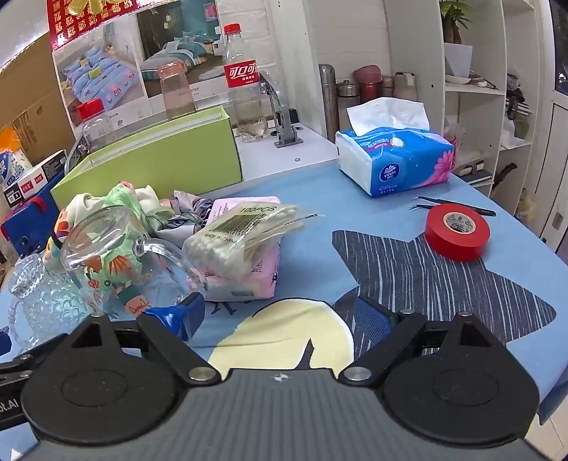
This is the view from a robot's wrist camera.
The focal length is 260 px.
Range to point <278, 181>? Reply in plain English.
35.6 cm.

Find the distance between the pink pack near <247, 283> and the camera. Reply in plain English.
It's roughly 18.8 cm from the lens.

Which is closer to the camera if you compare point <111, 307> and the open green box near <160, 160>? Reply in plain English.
That's point <111, 307>.

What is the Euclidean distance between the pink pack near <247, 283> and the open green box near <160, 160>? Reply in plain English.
Approximately 20.9 cm.

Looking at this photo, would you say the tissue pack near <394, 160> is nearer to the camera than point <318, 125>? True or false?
true

